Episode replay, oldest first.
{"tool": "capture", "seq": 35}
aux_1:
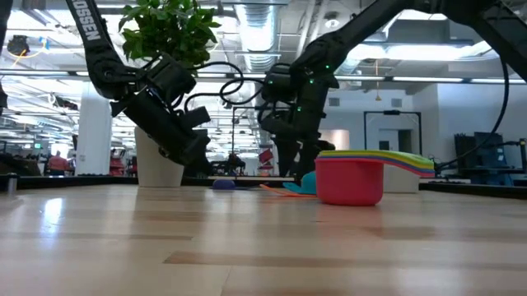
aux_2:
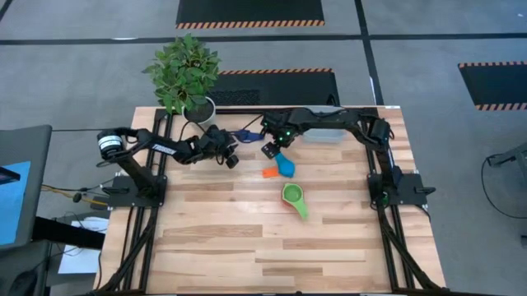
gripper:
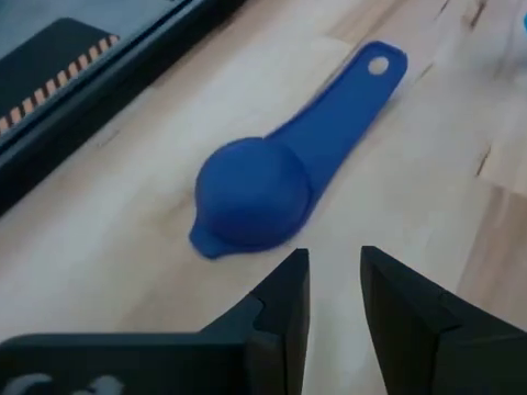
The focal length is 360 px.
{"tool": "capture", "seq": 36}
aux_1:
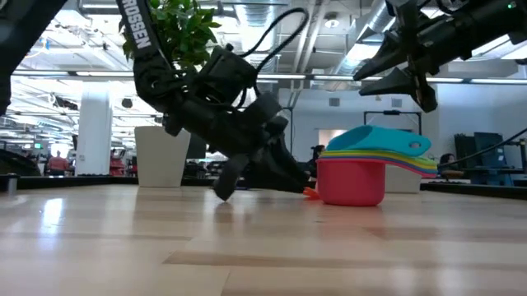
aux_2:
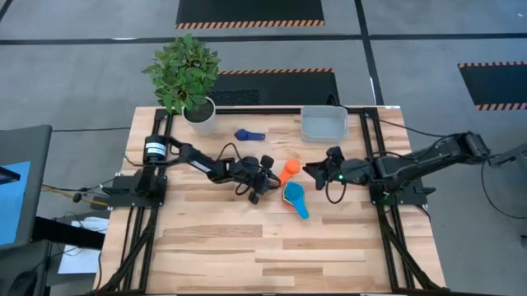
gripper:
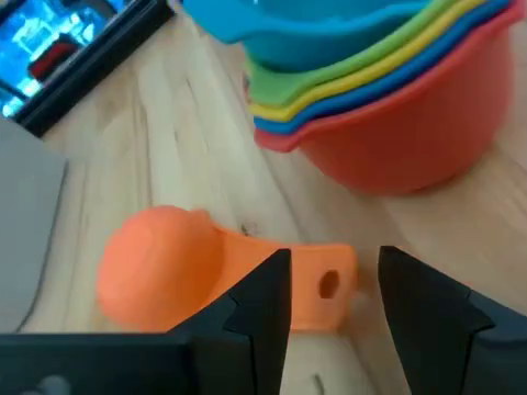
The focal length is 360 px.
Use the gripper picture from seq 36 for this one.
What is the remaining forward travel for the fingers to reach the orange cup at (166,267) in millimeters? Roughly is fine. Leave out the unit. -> 29
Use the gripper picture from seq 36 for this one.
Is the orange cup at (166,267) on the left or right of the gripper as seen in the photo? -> left
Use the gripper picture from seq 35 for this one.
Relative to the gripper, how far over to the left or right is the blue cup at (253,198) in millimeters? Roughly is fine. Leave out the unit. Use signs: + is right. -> -28
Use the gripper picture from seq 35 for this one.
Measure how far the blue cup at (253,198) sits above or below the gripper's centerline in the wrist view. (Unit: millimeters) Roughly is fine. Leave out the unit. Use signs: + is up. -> 10
